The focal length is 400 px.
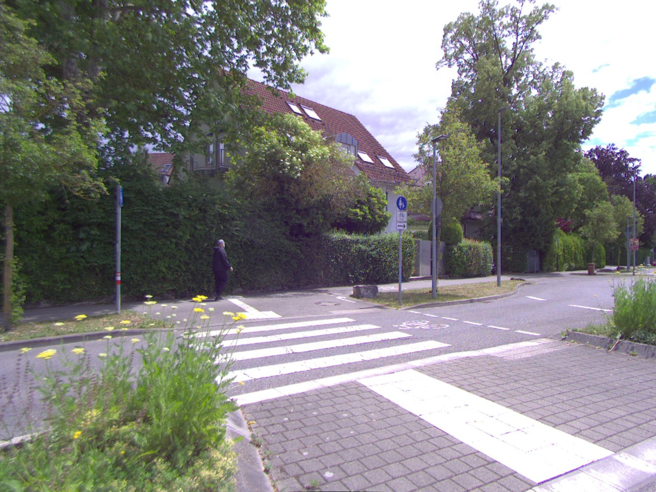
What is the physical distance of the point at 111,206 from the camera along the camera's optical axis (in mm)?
10637

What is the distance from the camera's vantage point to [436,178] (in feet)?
49.7

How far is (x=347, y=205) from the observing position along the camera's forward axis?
18.7 meters

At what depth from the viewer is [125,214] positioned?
10.9m

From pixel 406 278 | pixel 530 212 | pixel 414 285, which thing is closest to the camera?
pixel 414 285

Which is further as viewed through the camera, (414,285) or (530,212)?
(530,212)

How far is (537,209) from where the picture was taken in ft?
106

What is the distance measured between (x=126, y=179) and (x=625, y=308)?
38.1ft

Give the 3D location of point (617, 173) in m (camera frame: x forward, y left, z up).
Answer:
(72.77, -53.08, 12.80)

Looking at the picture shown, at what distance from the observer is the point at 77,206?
1016 cm

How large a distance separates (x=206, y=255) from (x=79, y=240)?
3250 mm

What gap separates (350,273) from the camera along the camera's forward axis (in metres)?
17.6

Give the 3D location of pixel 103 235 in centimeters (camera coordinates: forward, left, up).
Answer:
(1065, 582, 25)

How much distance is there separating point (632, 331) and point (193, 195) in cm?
1115

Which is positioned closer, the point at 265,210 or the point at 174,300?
the point at 174,300

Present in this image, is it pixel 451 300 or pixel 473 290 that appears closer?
pixel 451 300

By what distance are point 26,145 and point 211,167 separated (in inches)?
664

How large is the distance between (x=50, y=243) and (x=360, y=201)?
40.6 ft

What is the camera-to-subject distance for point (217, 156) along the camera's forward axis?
2467cm

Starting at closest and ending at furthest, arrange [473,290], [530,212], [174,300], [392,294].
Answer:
1. [174,300]
2. [392,294]
3. [473,290]
4. [530,212]

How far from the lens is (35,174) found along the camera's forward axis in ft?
23.0

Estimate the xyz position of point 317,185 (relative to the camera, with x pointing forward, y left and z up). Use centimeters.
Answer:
(1453, 37, 209)

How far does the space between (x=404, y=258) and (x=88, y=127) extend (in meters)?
15.5
